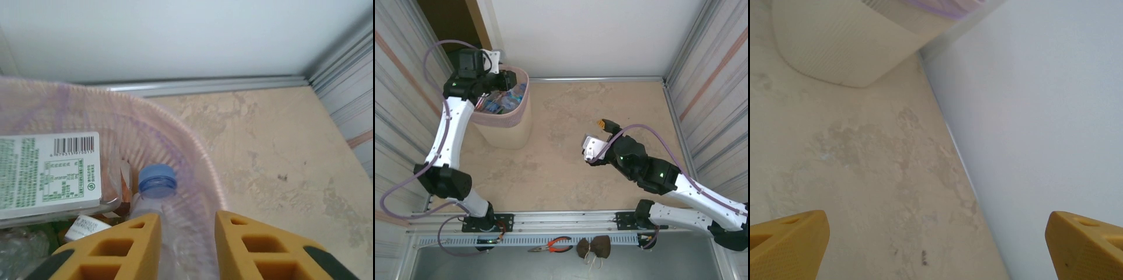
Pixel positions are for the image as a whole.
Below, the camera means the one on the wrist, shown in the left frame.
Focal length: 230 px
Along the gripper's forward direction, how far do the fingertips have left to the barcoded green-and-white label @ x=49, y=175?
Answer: Approximately 5.4 centimeters.
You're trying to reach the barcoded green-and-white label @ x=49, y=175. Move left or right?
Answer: Left, as far as I can tell.
